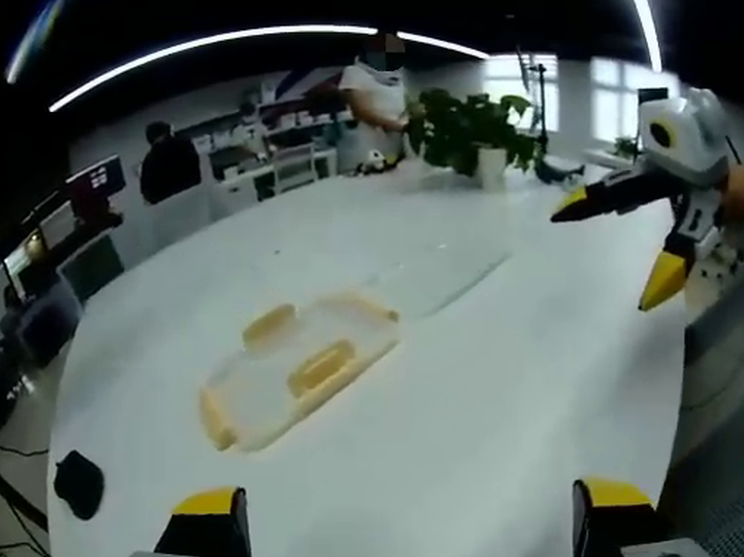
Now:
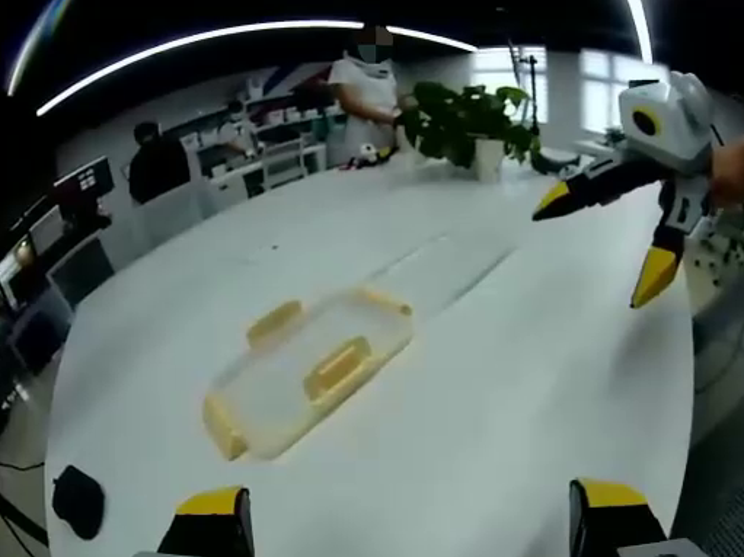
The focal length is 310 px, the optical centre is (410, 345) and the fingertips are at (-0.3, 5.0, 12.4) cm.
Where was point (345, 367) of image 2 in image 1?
[329, 368]
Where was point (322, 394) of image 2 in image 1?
[306, 393]
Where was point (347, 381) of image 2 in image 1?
[330, 381]
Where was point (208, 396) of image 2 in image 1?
[204, 391]
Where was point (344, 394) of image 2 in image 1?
[328, 393]
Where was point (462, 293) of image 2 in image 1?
[452, 299]
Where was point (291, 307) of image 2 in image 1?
[286, 310]
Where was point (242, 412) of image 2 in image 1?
[232, 407]
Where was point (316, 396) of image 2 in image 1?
[300, 394]
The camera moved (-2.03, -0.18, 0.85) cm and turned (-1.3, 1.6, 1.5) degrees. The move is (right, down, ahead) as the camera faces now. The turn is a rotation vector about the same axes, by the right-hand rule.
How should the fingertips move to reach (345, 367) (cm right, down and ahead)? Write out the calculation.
Same point in image 1: (329, 368)
Lens distortion: small
With the camera's turn undone = (329, 368) rotated by (1.3, -1.6, -1.5) degrees = (320, 363)
Disparity in x = 320 − 345 = -25 px
Pixels from centre = 320 − 410 = -90 px
Depth = (focal length × move right − pixels from centre × move ahead) ÷ disparity = (310 × (-2.03) − (-90) × 0.85) ÷ (-25) = (-629.3 − (-76.5)) ÷ (-25) = -552.8 ÷ (-25) = 22.1 cm
Right of the camera = (x − centre x) × depth ÷ focal length = (345 − 410) × 22.1 ÷ 310 = -4.6 cm
Down from the camera = (y − centre y) × depth ÷ focal length = (367 − 345) × 22.1 ÷ 310 = 1.6 cm
Offset = (right, down, depth) − fingertips = (-4.6, 1.6, 22.1) − (-0.3, 5.0, 12.4) = (-4.3, -3.4, 9.7) cm
If I closed now, would that point be between the fingertips? no
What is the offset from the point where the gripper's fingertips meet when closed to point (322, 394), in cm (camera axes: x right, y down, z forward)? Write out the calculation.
Same point in image 1: (306, 393)
Lens distortion: too large to triangulate
Depth by eye ≈ 20.5 cm
Right of the camera ≈ -6.1 cm
Down from the camera ≈ 3.4 cm
Offset = (right, down, depth) − fingertips = (-6.1, 3.4, 20.5) − (-0.3, 5.0, 12.4) = (-5.8, -1.6, 8.1) cm
If I closed now, would that point be between the fingertips? no
